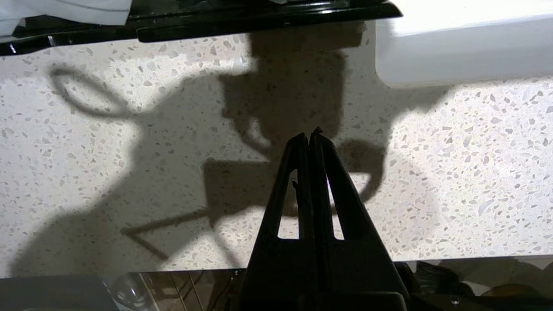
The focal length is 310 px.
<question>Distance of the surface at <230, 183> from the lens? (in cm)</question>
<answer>I'd estimate 19.9 cm.</answer>
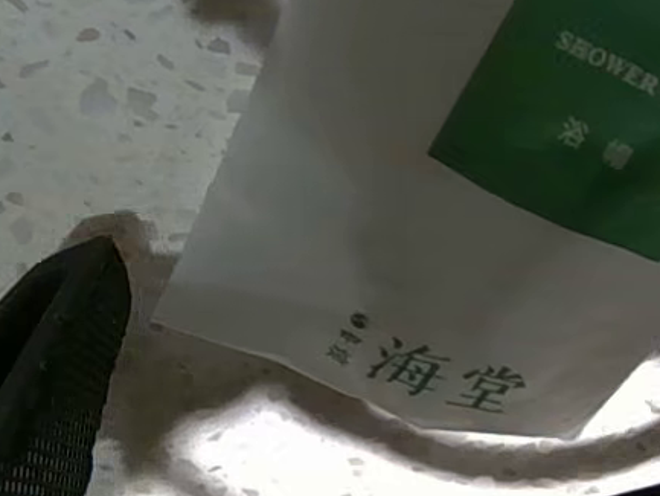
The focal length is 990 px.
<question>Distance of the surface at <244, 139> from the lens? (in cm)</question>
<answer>I'd estimate 11.2 cm.</answer>
